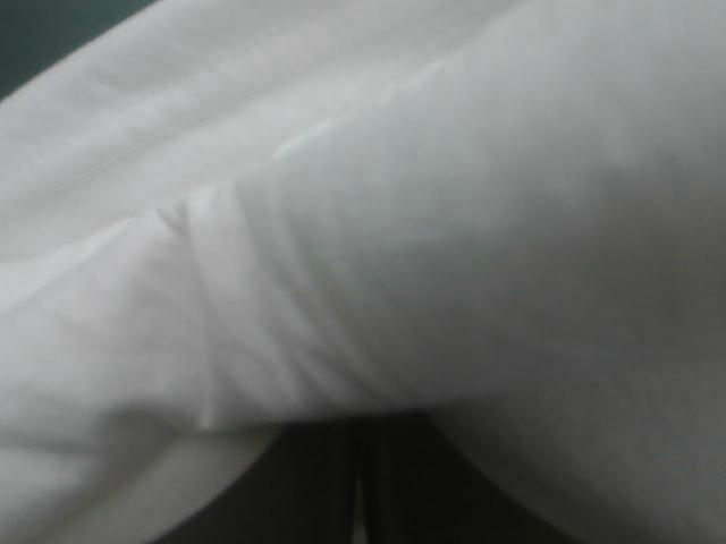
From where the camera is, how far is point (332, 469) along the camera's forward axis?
0.074 m

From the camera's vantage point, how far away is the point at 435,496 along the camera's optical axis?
0.221ft

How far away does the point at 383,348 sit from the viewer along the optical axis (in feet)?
0.337

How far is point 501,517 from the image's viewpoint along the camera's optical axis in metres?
0.063

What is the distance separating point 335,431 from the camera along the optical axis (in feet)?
0.278

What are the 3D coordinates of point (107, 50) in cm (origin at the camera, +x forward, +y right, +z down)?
(11.8, -5.2, -4.1)

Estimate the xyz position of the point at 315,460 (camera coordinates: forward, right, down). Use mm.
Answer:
(76, -6, 29)

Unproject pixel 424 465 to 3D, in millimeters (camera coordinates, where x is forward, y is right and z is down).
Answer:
(75, 9, 30)

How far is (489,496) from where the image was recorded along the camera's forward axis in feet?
0.223

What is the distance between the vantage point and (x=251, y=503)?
6.6 centimetres

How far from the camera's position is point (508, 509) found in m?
0.065

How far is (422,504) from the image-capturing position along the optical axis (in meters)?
0.065
